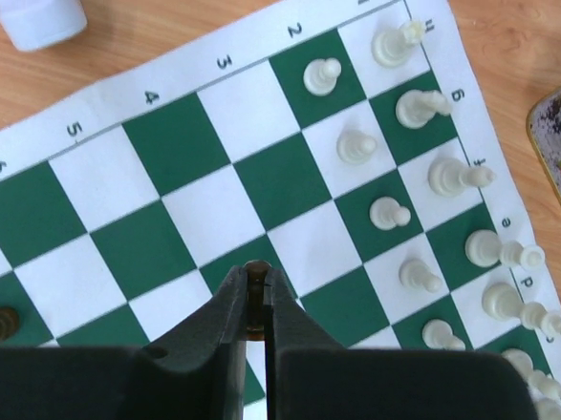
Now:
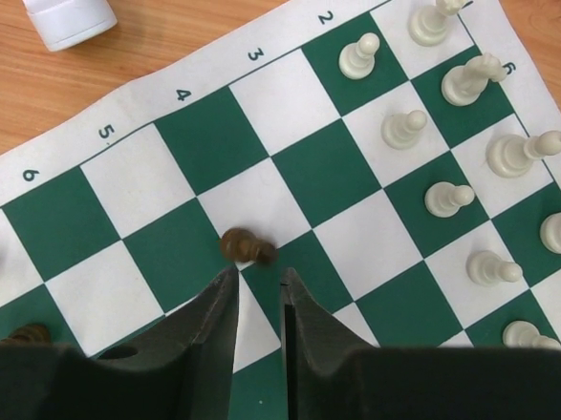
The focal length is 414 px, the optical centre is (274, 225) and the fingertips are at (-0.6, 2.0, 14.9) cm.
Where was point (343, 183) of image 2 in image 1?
[297, 193]
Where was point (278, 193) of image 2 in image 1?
[237, 198]
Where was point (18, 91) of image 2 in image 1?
out of view
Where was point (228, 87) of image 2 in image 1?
[196, 93]
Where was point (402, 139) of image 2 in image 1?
[355, 158]
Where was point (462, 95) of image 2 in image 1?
[412, 120]
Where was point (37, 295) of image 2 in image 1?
[6, 281]
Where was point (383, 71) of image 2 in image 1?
[344, 88]
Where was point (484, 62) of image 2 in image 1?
[432, 99]
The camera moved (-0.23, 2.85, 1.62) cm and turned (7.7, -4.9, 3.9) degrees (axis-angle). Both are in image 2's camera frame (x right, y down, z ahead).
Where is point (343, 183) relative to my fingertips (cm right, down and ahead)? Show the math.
In image 1: (297, 193)
Lens distortion: small
Without the rotation = (297, 193) rotated by (-7.7, 4.9, -3.9) degrees = (332, 246)
Disparity in y = 246 - 183 = 63 px
Pixels from centre = 246 - 225 = 21 px
Depth = (focal length * move down - pixels from centre * move ahead) / disparity = (414 * 2.85 - 21 * 1.62) / 63 = (1179.9 - 34.02) / 63 = 1145.88 / 63 = 18.2 cm
Right of the camera = (x - centre x) * depth / focal length = (343 - 274) * 18.2 / 414 = 3.0 cm
Down from the camera = (y - centre y) * depth / focal length = (183 - 225) * 18.2 / 414 = -1.8 cm
Offset = (right, down, depth) - fingertips = (3.0, -1.8, 18.2) - (-0.6, 2.0, 14.9) = (3.6, -3.8, 3.3) cm
If I closed now, would that point be between the fingertips? no
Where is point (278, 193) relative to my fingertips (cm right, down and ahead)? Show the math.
In image 1: (237, 198)
Lens distortion: small
Without the rotation = (237, 198) rotated by (-7.7, 4.9, -3.9) degrees = (273, 255)
Disparity in y = 255 - 193 = 62 px
Pixels from centre = 255 - 225 = 30 px
Depth = (focal length * move down - pixels from centre * move ahead) / disparity = (414 * 2.85 - 30 * 1.62) / 62 = (1179.9 - 48.6) / 62 = 1131.3 / 62 = 18.2 cm
Right of the camera = (x - centre x) * depth / focal length = (278 - 274) * 18.2 / 414 = 0.2 cm
Down from the camera = (y - centre y) * depth / focal length = (193 - 225) * 18.2 / 414 = -1.4 cm
Offset = (right, down, depth) - fingertips = (0.2, -1.4, 18.2) - (-0.6, 2.0, 14.9) = (0.8, -3.4, 3.3) cm
If I closed now, would that point be between the fingertips? no
